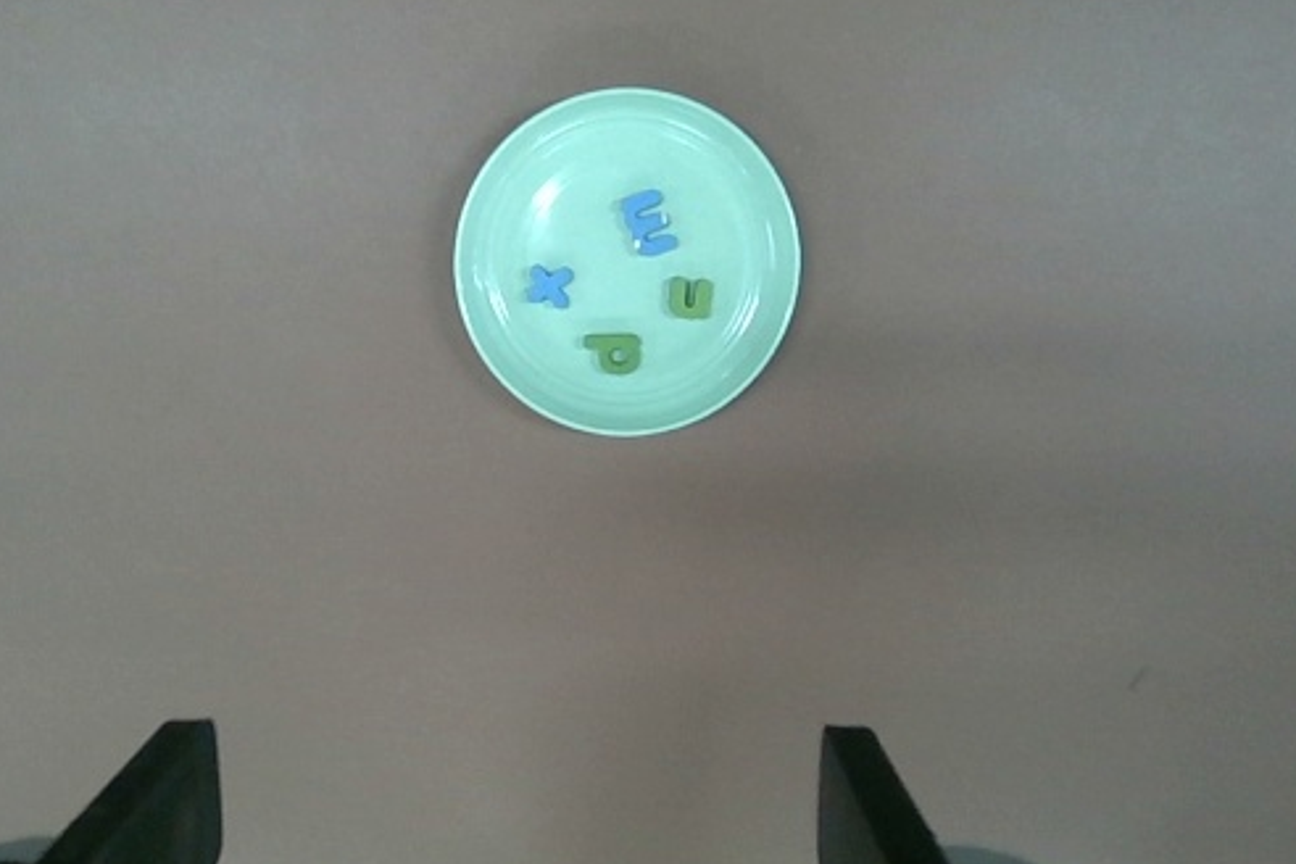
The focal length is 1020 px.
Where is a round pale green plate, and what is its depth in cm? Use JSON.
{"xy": [630, 254], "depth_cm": 61.1}
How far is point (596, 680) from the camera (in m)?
0.665
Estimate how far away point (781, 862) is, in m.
0.690
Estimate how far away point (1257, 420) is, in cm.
63.9
